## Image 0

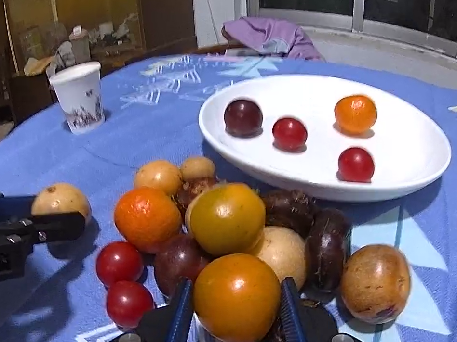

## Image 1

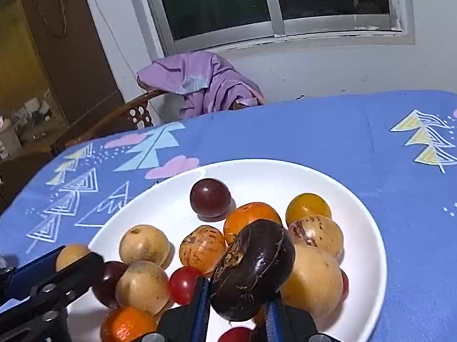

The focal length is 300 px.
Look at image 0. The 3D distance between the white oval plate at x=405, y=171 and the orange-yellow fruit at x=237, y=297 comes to 0.216 m.
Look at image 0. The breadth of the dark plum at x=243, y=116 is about 0.037 m.
